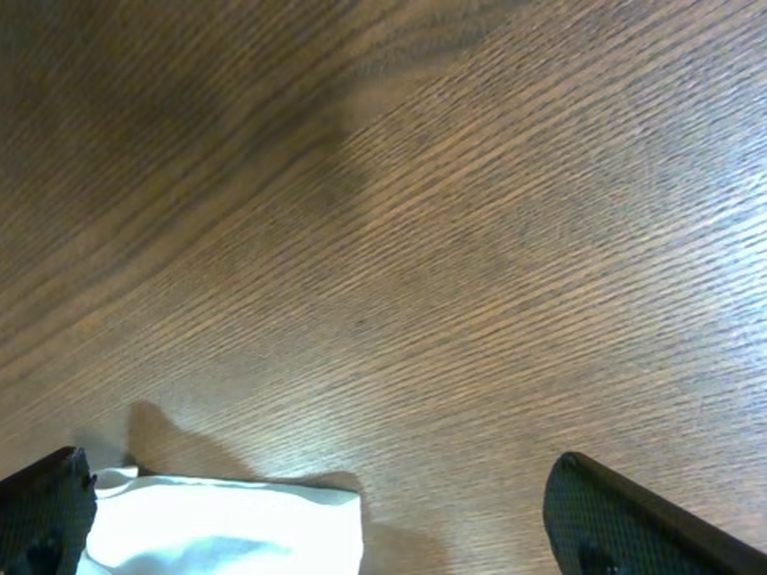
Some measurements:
Q1. Test item: indicate whether the white cloth at [181, 526] is located left or right of the gripper.
a. left
b. right
A1. a

Q2. In the direction the gripper is pointing, how far off is the white cloth at [181, 526]?
a. 2.9 in
b. 1.9 in
c. 1.3 in
d. 4.3 in
A2. d

